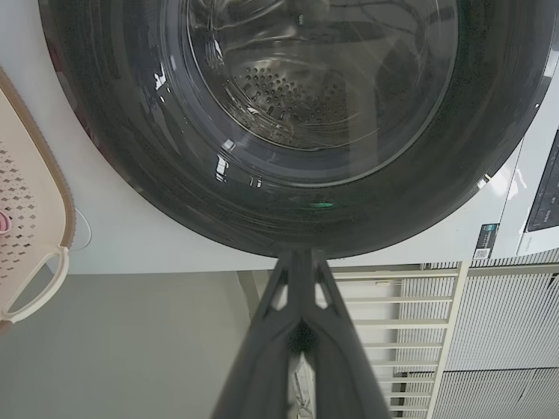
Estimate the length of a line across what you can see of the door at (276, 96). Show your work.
Physical span ≈ 47.4 cm
Endpoints: (75, 96), (542, 96)
Span in the image = 542 - 75 = 467 px
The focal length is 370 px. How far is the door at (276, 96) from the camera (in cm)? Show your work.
Distance = focal length × physical span / span in the image = 370 × 47.4 / 467 = 37.6 cm
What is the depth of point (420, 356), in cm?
230.1
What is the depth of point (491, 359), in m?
2.370
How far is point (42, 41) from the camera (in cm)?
37.2
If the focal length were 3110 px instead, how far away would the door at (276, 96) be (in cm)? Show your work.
Distance = focal length × physical span / span in the image = 3110 × 47.4 / 467 = 315.7 cm
